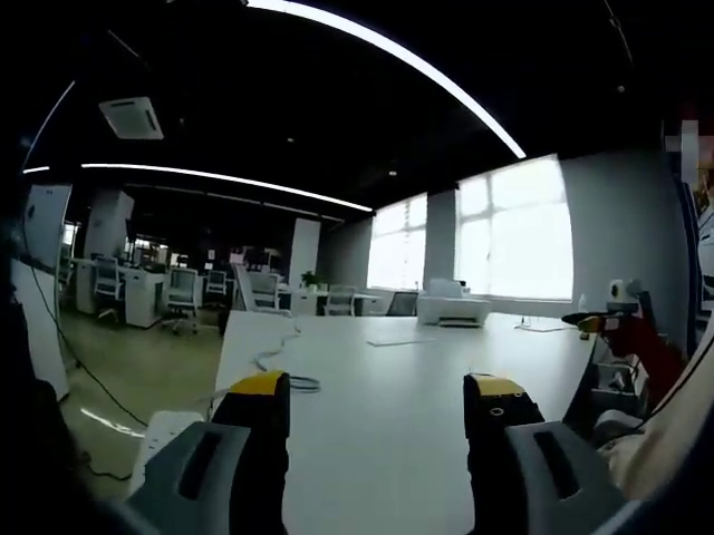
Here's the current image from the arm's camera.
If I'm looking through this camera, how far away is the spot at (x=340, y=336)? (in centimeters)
Approximately 81.0 cm
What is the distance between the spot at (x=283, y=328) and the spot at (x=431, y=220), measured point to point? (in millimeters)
Approximately 3439 mm
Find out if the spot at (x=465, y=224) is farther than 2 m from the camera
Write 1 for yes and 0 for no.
1
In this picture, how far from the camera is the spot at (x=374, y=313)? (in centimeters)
Approximately 383.2 cm
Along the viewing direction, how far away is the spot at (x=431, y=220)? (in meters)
Approximately 3.816 m
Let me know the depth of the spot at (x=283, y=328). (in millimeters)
Approximately 812 mm
